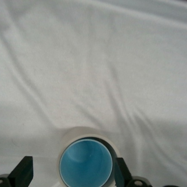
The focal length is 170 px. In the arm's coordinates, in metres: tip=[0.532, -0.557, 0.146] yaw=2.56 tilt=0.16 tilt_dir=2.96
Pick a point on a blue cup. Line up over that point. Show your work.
Blue cup: at (86, 164)
Going straight down, the gripper lands at: (70, 148)
Gap right in the picture ≈ 0.032 m
Gap up in the picture ≈ -0.051 m
Picture right, in the arm's axes = (cos(yaw), sin(yaw)) = (cos(2.56), sin(2.56)) = (-0.836, 0.549)
Picture up, in the arm's axes = (-sin(yaw), cos(yaw)) = (-0.549, -0.836)
Move = gap right × picture right + gap up × picture up = 0.032 × (-0.836, 0.549) + (-0.051) × (-0.549, -0.836) = (0.001, 0.060) m
Target = tip + move = (0.532, -0.557) + (0.001, 0.060) = (0.533, -0.497) m
Distance to move = √(0.001² + 0.060²) = 0.060 m
Already lined up (within 0.02 m)? 0.060 ≥ 0.02, so no
